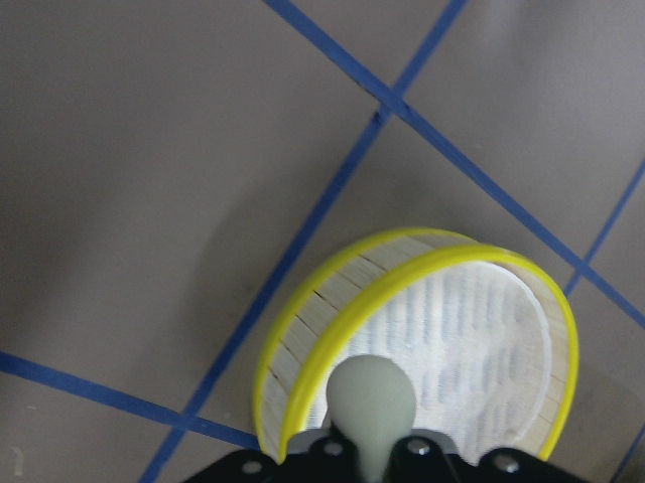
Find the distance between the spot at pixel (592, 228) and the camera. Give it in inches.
The depth is 15.7 in.

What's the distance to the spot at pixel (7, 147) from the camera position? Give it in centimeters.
21.9 cm or so.

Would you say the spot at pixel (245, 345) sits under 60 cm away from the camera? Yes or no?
Yes

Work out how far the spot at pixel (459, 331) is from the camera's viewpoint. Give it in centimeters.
Depth: 32.9 cm.

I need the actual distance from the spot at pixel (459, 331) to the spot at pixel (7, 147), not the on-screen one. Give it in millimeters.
Just about 289 mm.

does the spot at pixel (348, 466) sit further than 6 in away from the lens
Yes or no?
No

